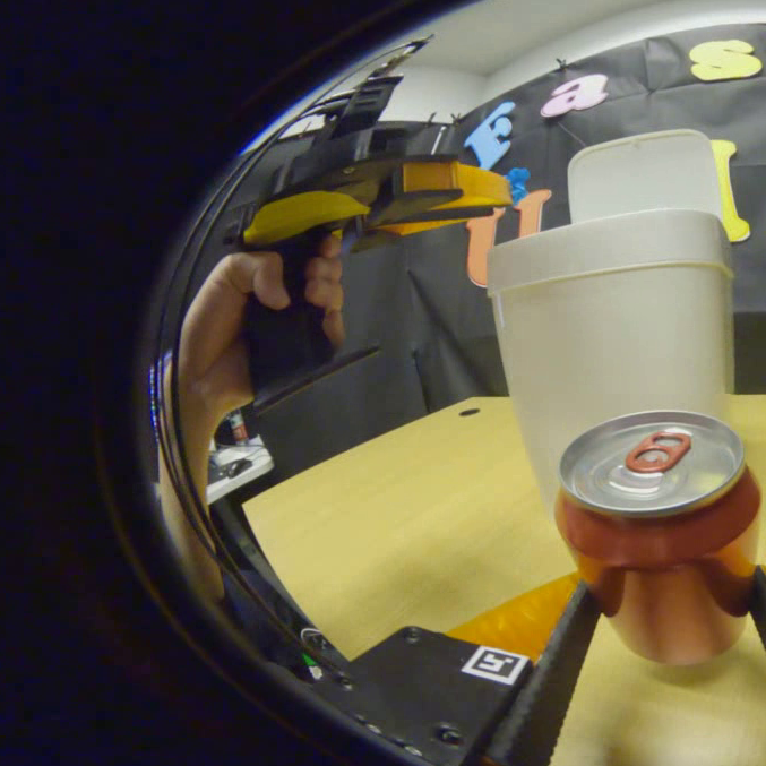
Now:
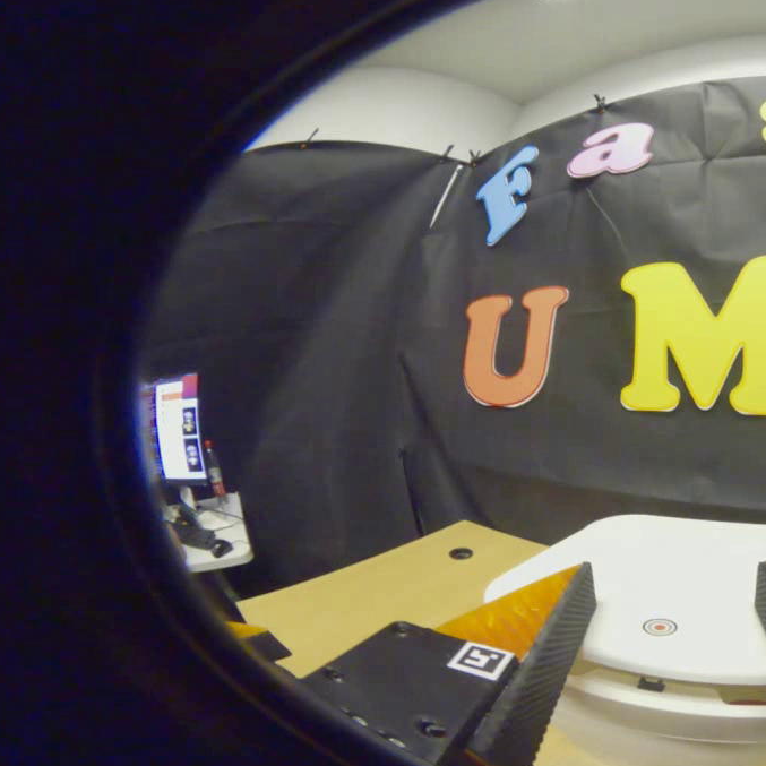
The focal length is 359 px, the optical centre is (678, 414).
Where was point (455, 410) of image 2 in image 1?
[462, 301]
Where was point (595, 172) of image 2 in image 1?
[564, 111]
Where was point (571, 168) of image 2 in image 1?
[544, 111]
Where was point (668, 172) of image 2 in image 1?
[621, 103]
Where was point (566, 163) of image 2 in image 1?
[539, 109]
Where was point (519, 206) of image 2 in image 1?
[503, 144]
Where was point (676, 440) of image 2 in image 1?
hidden
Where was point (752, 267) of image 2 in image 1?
hidden
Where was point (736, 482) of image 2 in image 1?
hidden
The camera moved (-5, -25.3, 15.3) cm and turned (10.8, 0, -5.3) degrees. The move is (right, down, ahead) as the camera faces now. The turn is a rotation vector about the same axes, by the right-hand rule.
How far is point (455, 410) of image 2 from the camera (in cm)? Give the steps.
Match in image 1: (462, 301)
Lens distortion: too large to triangulate
Depth by eye ≈ 77.2 cm
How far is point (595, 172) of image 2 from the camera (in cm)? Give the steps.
Match in image 1: (564, 111)
Lens distortion: too large to triangulate
Depth by eye ≈ 63.3 cm
